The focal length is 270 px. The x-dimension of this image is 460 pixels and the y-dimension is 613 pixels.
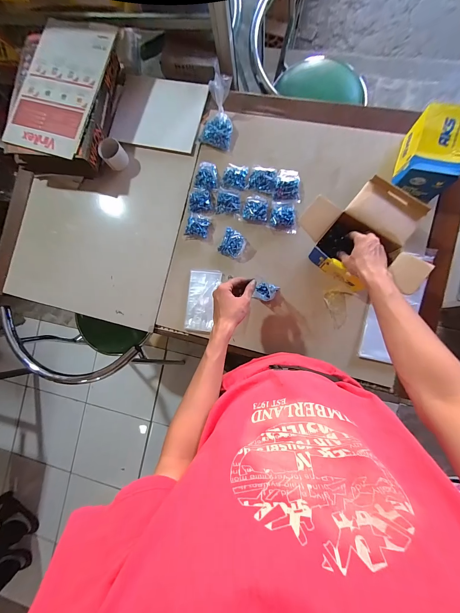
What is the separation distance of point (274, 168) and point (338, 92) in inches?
24.20

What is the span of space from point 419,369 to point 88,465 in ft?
5.938

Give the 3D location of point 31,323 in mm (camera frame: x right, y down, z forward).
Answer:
(-1210, 103, 1581)

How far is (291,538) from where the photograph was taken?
18.2 cm

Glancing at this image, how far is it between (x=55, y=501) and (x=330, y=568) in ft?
6.332

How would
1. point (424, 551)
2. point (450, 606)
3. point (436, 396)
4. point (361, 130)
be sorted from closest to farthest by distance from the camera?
1. point (450, 606)
2. point (424, 551)
3. point (436, 396)
4. point (361, 130)

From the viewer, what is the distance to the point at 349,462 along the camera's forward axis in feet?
0.829

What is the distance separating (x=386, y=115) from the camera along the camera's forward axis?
66.8cm

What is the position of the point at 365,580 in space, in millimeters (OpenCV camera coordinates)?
(82, 166, 161)

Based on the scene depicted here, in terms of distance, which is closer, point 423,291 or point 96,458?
point 423,291

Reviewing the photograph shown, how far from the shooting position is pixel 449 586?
0.512ft

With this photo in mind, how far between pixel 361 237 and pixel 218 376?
38.8cm

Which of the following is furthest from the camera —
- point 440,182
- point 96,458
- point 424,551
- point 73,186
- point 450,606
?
point 96,458

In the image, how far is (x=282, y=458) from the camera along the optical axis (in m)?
0.268

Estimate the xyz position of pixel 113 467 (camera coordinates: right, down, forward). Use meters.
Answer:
(-0.682, 0.941, 1.523)

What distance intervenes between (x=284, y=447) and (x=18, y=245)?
0.894 meters

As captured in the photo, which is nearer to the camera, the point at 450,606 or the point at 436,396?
the point at 450,606

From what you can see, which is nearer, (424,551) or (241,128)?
(424,551)

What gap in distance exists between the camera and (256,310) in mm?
677

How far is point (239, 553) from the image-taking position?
172 millimetres

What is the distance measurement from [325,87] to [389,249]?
2.704 ft

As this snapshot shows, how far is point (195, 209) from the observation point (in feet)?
2.290

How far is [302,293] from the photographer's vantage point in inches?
26.52
